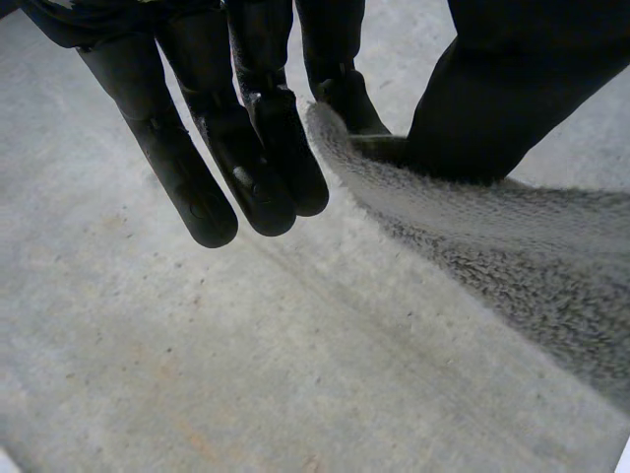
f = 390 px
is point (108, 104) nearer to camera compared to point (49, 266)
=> no
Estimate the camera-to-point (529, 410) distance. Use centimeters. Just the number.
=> 69.4
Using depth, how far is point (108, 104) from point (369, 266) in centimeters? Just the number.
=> 76.2
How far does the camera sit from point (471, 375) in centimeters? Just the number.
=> 71.8
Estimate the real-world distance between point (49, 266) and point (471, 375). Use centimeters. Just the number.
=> 87.2
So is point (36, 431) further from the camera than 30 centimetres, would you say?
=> yes
